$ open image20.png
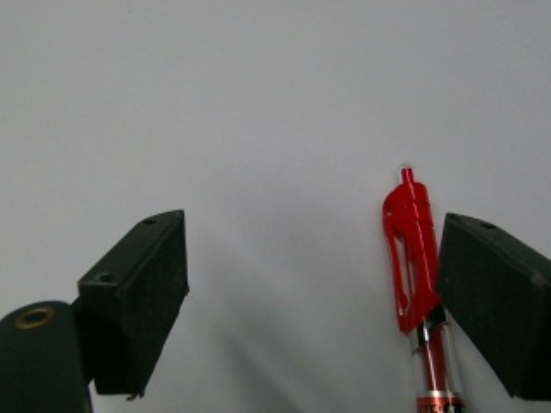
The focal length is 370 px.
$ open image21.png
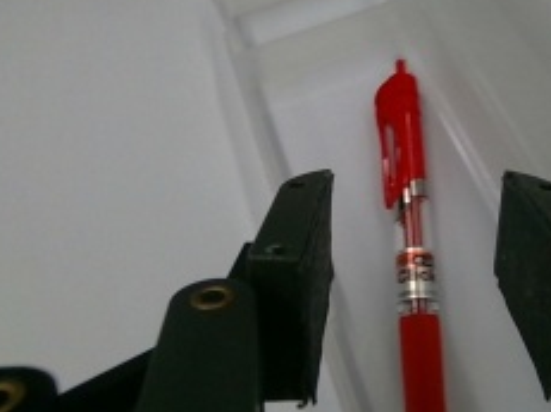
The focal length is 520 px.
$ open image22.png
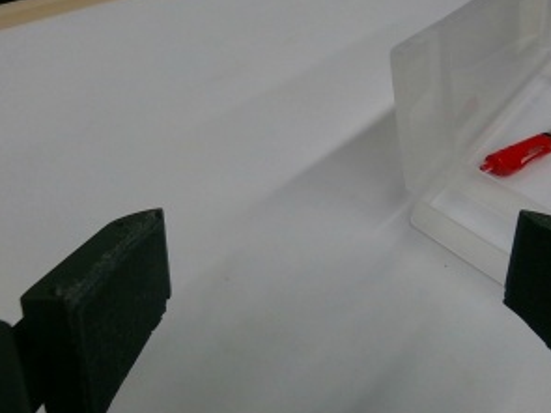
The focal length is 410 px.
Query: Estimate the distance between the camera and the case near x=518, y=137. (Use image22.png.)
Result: Approx. 25.9 cm.
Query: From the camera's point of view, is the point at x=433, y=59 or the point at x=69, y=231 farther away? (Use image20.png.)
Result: The point at x=433, y=59.
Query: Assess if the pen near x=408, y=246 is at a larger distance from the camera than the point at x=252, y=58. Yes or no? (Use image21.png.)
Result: No.
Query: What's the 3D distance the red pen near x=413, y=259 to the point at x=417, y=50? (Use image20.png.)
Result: Approx. 11.9 cm.
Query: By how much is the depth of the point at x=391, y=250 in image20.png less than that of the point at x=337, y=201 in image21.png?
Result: 5.2 cm.
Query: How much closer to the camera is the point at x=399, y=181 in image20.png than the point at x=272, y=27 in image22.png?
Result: 20.6 cm.
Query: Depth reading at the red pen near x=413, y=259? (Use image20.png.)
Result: Approx. 11.5 cm.
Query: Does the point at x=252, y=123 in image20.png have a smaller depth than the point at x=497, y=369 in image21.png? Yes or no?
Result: No.
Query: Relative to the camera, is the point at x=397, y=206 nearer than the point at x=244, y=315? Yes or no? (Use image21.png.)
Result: No.
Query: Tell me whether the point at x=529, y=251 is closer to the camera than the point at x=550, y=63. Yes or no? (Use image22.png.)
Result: Yes.
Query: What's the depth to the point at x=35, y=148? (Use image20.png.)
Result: Approx. 16.7 cm.
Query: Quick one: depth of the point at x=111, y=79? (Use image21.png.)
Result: Approx. 22.3 cm.
